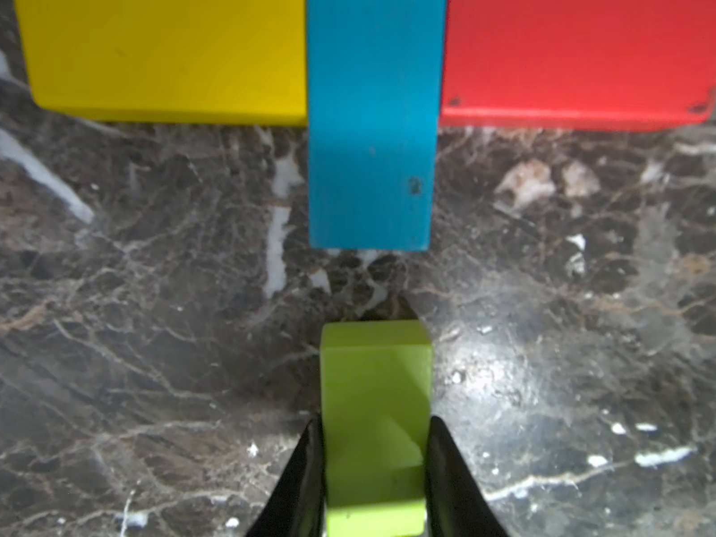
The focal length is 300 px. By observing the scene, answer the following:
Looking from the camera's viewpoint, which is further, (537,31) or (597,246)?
(597,246)

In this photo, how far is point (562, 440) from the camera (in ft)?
0.332

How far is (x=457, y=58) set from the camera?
2.48 inches

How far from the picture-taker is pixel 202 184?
0.085m

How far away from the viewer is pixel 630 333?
0.092 meters

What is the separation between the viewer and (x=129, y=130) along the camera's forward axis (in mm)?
82

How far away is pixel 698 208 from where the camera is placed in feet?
0.269

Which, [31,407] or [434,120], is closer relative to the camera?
[434,120]

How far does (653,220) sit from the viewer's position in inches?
3.28

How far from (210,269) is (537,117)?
0.094 meters

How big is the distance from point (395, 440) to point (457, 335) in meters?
0.034

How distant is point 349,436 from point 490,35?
97mm

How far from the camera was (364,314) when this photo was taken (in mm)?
93

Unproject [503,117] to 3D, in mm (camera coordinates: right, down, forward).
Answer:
(34, -33, 68)

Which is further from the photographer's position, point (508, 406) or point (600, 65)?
point (508, 406)

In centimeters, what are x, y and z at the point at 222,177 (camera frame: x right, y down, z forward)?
(-3.8, -2.4, 8.5)

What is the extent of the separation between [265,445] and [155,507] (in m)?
0.048
